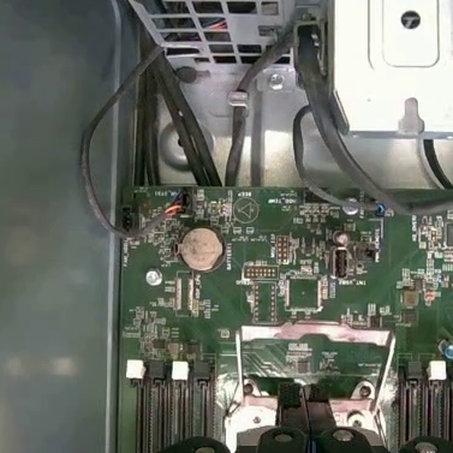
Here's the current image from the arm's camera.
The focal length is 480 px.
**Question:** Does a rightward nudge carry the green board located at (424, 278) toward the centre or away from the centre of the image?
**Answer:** away from the centre

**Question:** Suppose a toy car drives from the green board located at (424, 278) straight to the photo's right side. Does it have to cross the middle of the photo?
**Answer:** no

